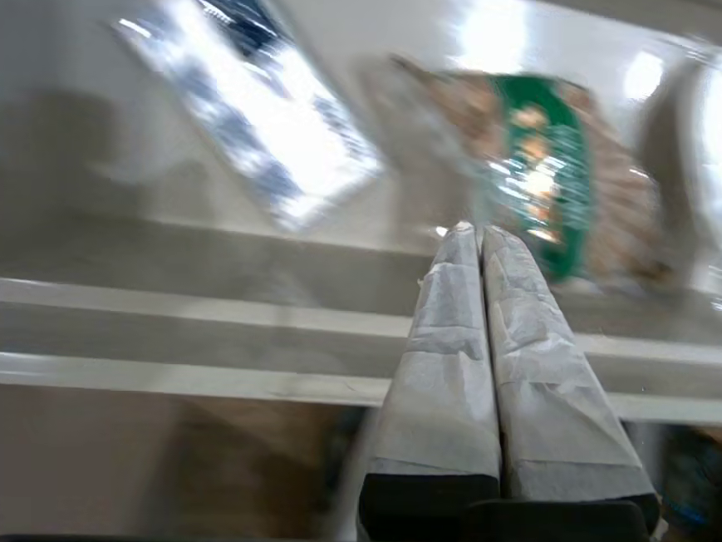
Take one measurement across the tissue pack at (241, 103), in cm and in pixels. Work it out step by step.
Actual span ≈ 9.4 cm
Edge pixels: (204, 131), (305, 57)
Span in pixels = sqrt((305 - 204)^2 + (131 - 57)^2) = 125 px
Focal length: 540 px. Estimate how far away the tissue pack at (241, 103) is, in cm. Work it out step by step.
Depth = focal length * actual span / span in pixels = 540 * 9.4 / 125 = 40.6 cm
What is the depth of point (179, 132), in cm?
44.0
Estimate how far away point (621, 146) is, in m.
0.47
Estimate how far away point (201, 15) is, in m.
0.38
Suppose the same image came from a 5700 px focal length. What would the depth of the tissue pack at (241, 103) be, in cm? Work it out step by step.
Depth = focal length * actual span / span in pixels = 5700 * 9.4 / 125 = 428.6 cm
